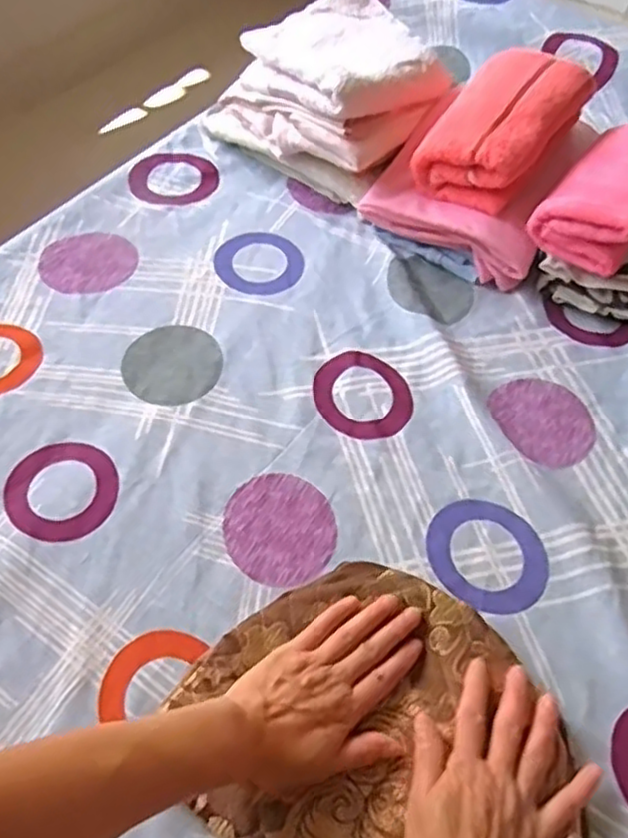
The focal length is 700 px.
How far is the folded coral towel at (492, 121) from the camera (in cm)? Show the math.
Edge pixels: (558, 58), (440, 200)
Physical span ≈ 18.8 cm
Apparent span = √((558 - 440)² + (200 - 58)²) = 185 px
Depth = focal length × physical span / apparent span = 700 × 18.8 / 185 = 71.1 cm
